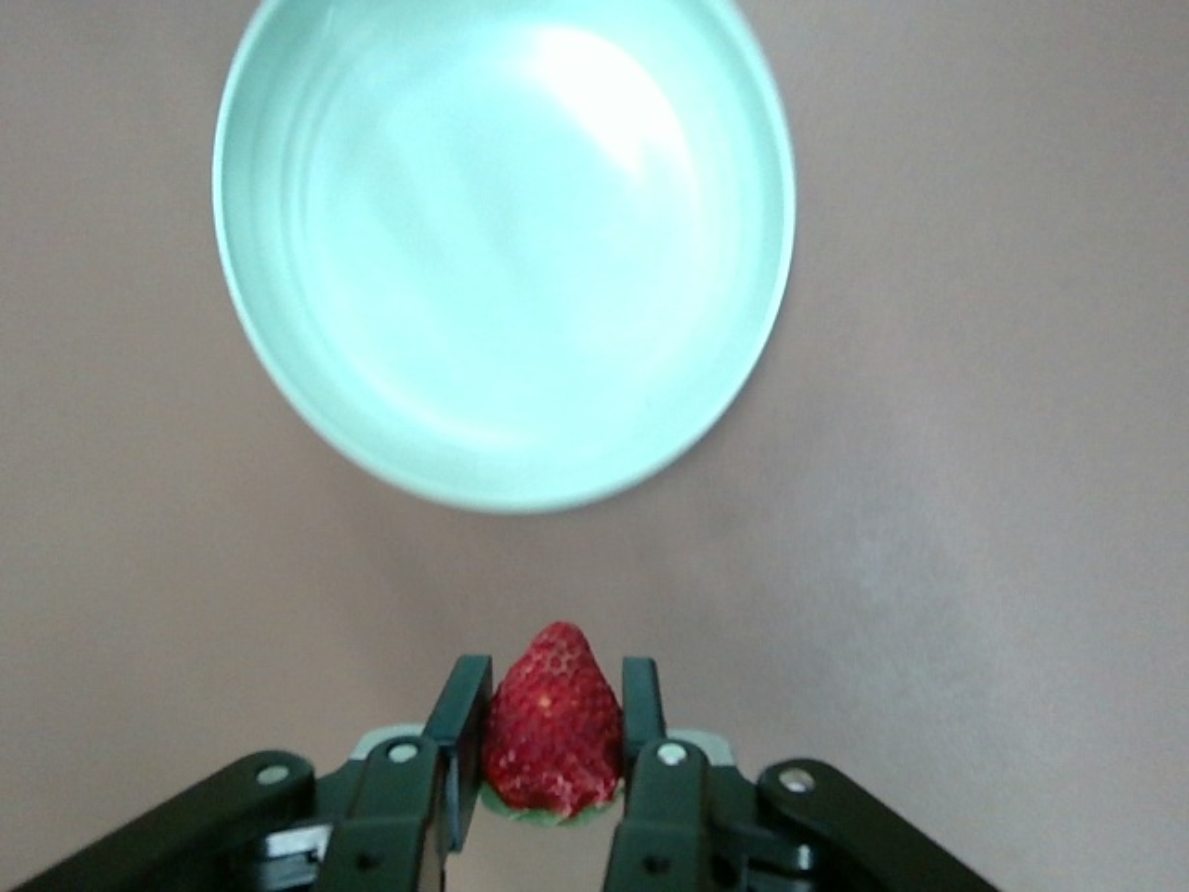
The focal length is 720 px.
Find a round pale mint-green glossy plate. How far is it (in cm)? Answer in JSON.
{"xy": [506, 214], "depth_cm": 25.5}
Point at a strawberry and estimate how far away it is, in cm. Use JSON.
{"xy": [554, 720], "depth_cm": 13.1}
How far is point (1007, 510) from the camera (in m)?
0.27
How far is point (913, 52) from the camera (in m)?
0.23
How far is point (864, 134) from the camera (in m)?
0.24
